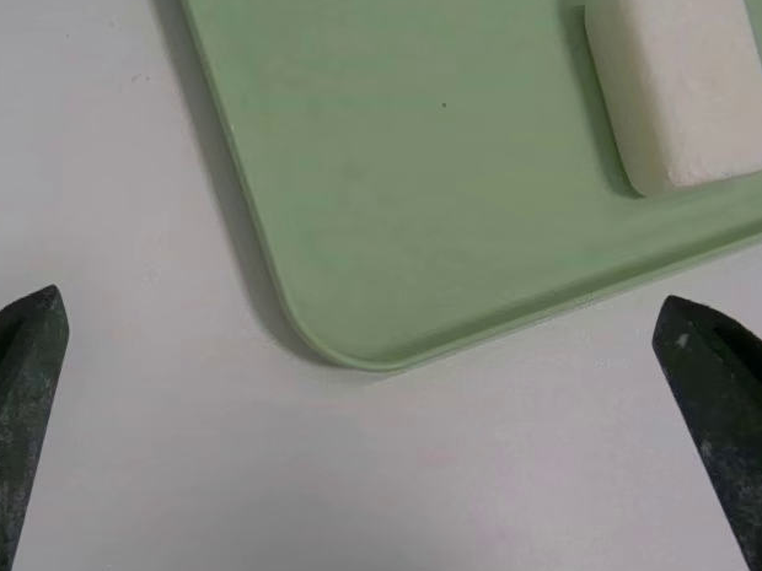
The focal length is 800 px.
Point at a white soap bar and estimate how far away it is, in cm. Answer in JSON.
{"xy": [672, 42], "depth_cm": 29.6}
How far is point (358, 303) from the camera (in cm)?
27.6
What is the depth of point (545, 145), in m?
0.306
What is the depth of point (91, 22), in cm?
25.9
